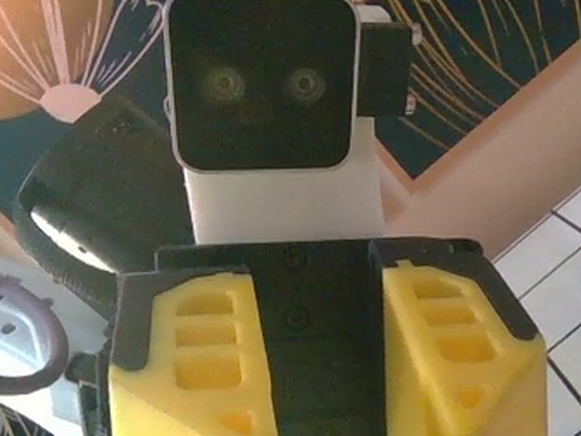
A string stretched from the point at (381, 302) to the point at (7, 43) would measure 0.671m.
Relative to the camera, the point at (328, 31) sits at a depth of 0.159m.
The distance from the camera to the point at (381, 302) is 0.153m.
